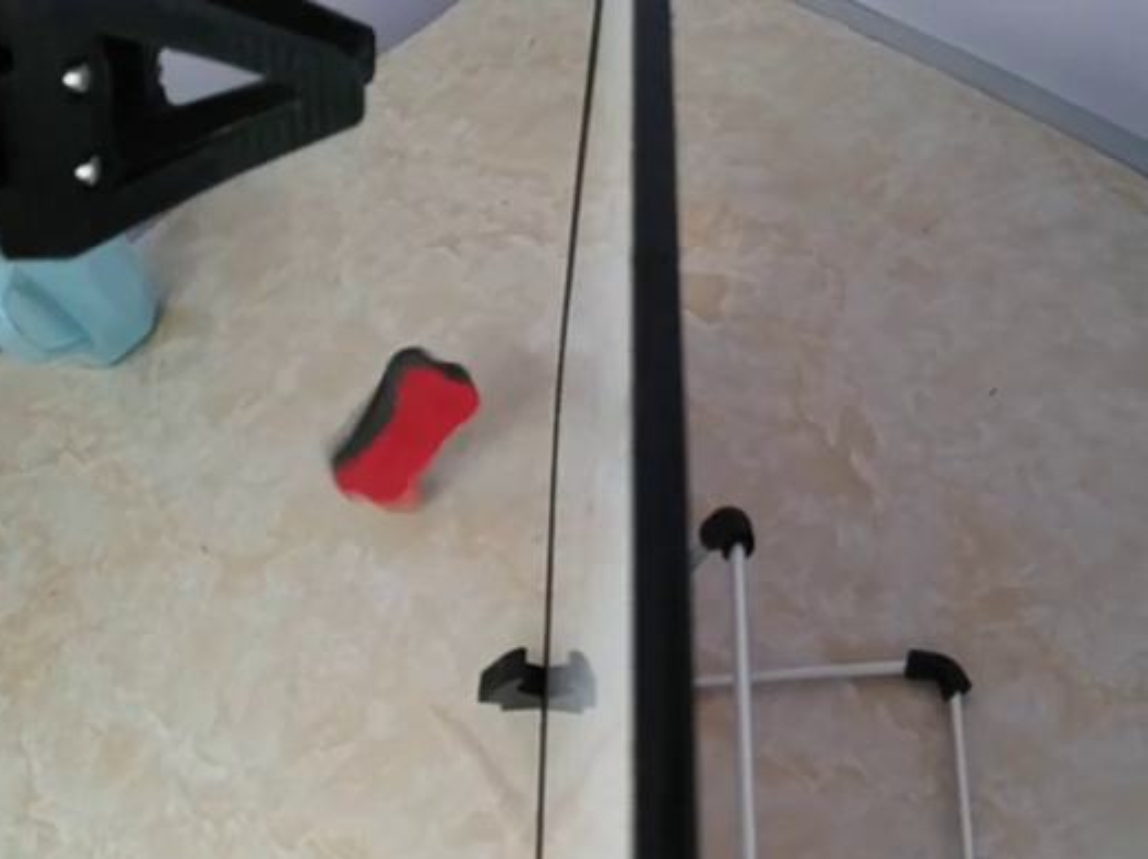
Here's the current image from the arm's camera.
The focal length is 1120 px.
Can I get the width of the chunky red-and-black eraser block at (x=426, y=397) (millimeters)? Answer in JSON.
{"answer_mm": 35}

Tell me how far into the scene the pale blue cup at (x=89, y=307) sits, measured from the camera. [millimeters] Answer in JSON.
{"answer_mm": 565}

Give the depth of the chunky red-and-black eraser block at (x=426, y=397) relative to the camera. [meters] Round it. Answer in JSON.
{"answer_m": 0.45}

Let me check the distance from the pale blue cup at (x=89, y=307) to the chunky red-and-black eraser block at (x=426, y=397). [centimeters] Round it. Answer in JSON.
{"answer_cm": 25}

